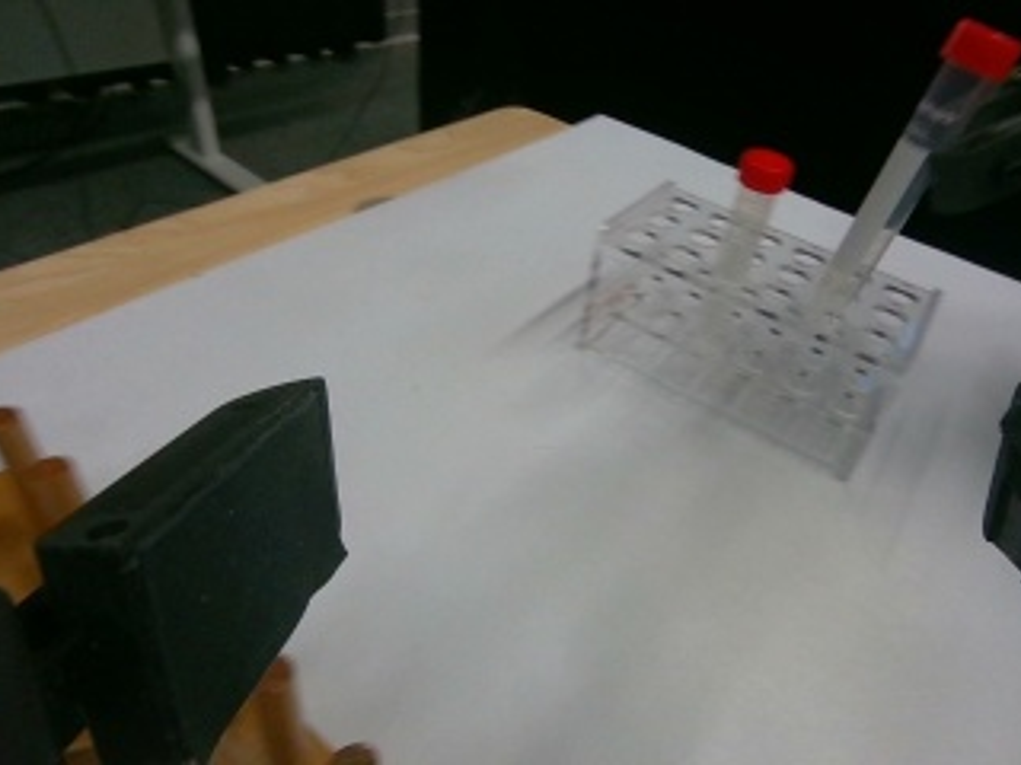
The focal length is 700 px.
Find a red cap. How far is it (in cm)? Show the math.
Position in the image: (977, 49)
Endpoints: (949, 35), (1015, 65)
Size in the image = √((1015 - 949)² + (65 - 35)²) = 72 px
Physical size ≈ 2.2 cm
Depth = focal length × physical size / size in the image = 700 × 2.2 / 72 = 21.4 cm
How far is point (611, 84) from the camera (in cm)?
130.4
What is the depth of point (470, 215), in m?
0.470
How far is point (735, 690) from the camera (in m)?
0.245
